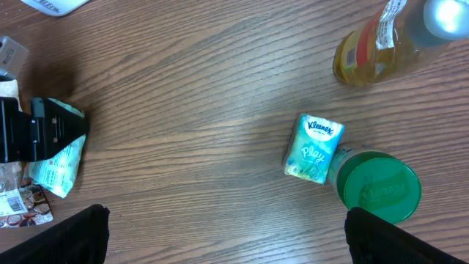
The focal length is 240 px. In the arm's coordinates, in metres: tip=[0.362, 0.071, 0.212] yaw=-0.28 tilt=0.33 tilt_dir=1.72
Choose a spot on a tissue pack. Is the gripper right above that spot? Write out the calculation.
Tissue pack: at (316, 134)
Spot straight below the gripper: (256, 137)
Offset right in the picture ≈ 0.068 m
Offset up in the picture ≈ 0.009 m
Picture right, in the arm's axes = (cos(yaw), sin(yaw)) = (cos(-0.28), sin(-0.28)) = (0.961, -0.276)
Picture up, in the arm's axes = (-sin(yaw), cos(yaw)) = (0.276, 0.961)
Move = offset right × picture right + offset up × picture up = 0.068 × (0.961, -0.276) + 0.009 × (0.276, 0.961) = (0.068, -0.010) m
Goal = tip + move = (0.362, 0.071) + (0.068, -0.010) = (0.430, 0.061) m
Distance to move = √(0.068² + (-0.010)²) = 0.069 m
Lined up (within 0.02 m)? 0.069 ≥ 0.02, so no
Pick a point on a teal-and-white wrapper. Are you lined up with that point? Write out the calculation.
Teal-and-white wrapper: at (53, 172)
Spot straight below the gripper: (256, 137)
Offset right in the picture ≈ -0.288 m
Offset up in the picture ≈ -0.057 m
Picture right, in the arm's axes = (cos(yaw), sin(yaw)) = (cos(-0.28), sin(-0.28)) = (0.961, -0.276)
Picture up, in the arm's axes = (-sin(yaw), cos(yaw)) = (0.276, 0.961)
Move = offset right × picture right + offset up × picture up = -0.288 × (0.961, -0.276) + (-0.057) × (0.276, 0.961) = (-0.292, 0.025) m
Goal = tip + move = (0.362, 0.071) + (-0.292, 0.025) = (0.070, 0.096) m
Distance to move = √((-0.292)² + 0.025²) = 0.293 m
Lined up (within 0.02 m)? 0.293 ≥ 0.02, so no
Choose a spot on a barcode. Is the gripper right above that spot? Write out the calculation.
Barcode: at (352, 52)
Spot straight below the gripper: (256, 137)
Offset right in the picture ≈ 0.090 m
Offset up in the picture ≈ 0.091 m
Picture right, in the arm's axes = (cos(yaw), sin(yaw)) = (cos(-0.28), sin(-0.28)) = (0.961, -0.276)
Picture up, in the arm's axes = (-sin(yaw), cos(yaw)) = (0.276, 0.961)
Move = offset right × picture right + offset up × picture up = 0.090 × (0.961, -0.276) + 0.091 × (0.276, 0.961) = (0.112, 0.063) m
Goal = tip + move = (0.362, 0.071) + (0.112, 0.063) = (0.474, 0.134) m
Distance to move = √(0.112² + 0.063²) = 0.129 m
Lined up (within 0.02 m)? 0.129 ≥ 0.02, so no
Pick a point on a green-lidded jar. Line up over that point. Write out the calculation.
Green-lidded jar: at (375, 182)
Spot straight below the gripper: (256, 137)
Offset right in the picture ≈ 0.112 m
Offset up in the picture ≈ -0.027 m
Picture right, in the arm's axes = (cos(yaw), sin(yaw)) = (cos(-0.28), sin(-0.28)) = (0.961, -0.276)
Picture up, in the arm's axes = (-sin(yaw), cos(yaw)) = (0.276, 0.961)
Move = offset right × picture right + offset up × picture up = 0.112 × (0.961, -0.276) + (-0.027) × (0.276, 0.961) = (0.100, -0.057) m
Goal = tip + move = (0.362, 0.071) + (0.100, -0.057) = (0.462, 0.014) m
Distance to move = √(0.100² + (-0.057)²) = 0.115 m
Lined up before the move (within 0.02 m)? 0.115 ≥ 0.02, so no
